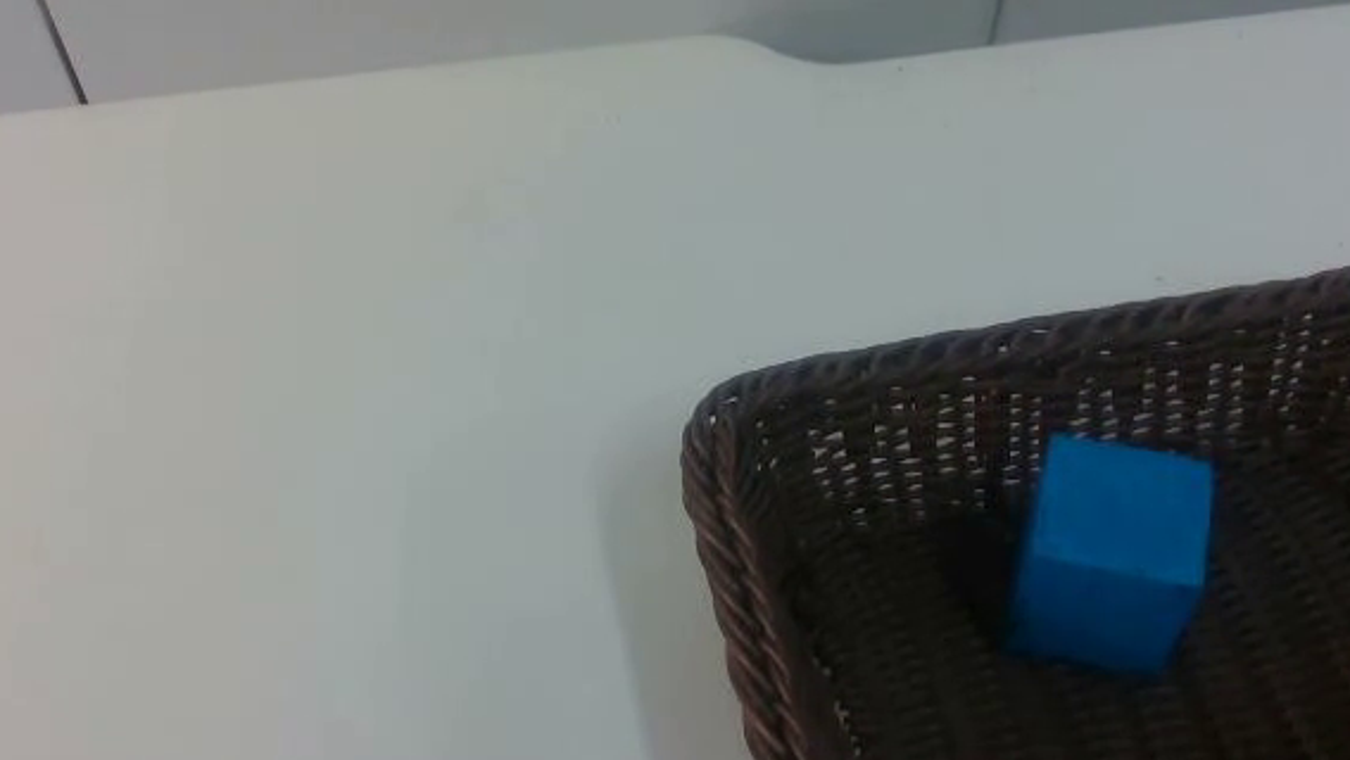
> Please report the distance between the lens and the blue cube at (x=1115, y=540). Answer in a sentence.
Its depth is about 426 mm.
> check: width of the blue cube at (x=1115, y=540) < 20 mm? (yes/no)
no
